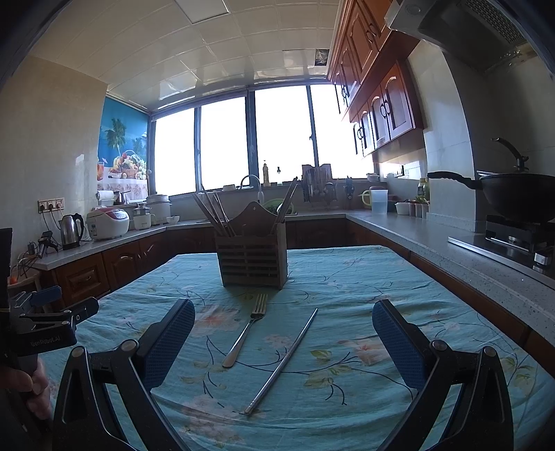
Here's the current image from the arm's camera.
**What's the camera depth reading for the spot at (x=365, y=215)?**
122.2 cm

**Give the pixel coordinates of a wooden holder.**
(x=252, y=257)

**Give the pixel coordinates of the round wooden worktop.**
can't see any round wooden worktop

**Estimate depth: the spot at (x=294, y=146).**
204.8 cm

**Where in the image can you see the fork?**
(x=247, y=330)

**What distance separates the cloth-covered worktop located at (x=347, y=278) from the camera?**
44.6 cm

